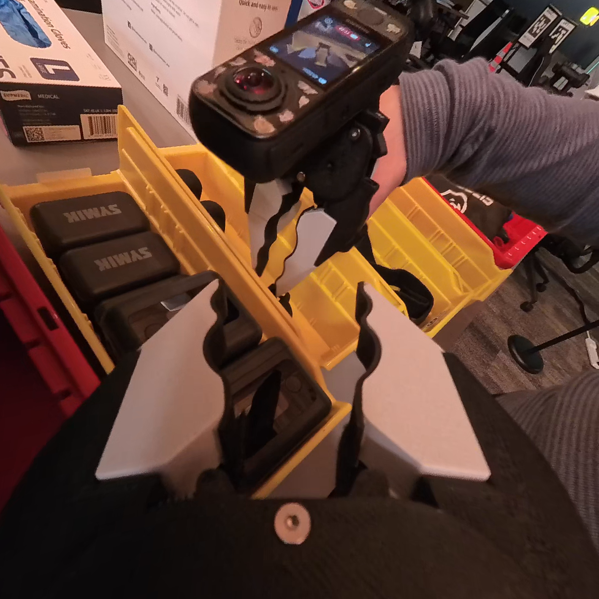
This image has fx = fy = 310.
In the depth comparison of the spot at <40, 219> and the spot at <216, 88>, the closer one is the spot at <216, 88>.
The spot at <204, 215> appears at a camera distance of 0.234 m.
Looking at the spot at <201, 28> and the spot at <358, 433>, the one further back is the spot at <201, 28>.
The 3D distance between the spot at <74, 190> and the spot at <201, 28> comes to 0.239 m.
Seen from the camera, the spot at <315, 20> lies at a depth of 0.132 m.
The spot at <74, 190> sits 0.264 m from the camera.
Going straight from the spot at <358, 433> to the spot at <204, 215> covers 0.204 m.
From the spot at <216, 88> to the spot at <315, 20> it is 0.058 m.
